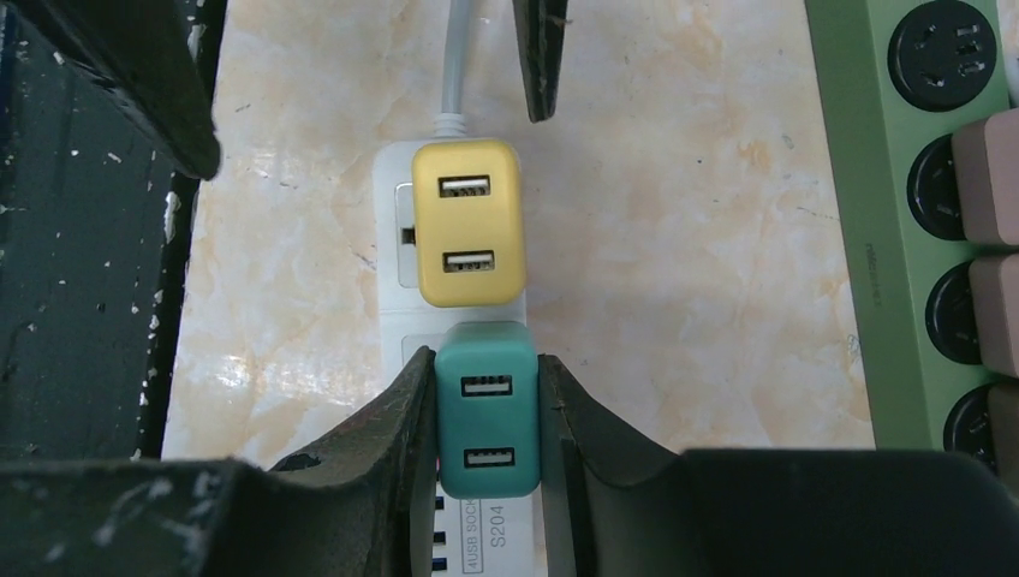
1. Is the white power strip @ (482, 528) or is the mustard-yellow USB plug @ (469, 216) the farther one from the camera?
the white power strip
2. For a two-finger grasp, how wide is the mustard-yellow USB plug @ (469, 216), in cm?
2.5 cm
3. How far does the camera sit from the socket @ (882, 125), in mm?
177 mm
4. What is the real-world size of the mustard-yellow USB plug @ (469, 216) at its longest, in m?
0.039 m
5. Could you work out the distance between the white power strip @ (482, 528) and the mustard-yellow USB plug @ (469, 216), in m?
0.110 m
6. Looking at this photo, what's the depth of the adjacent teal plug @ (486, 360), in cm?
12.6 cm
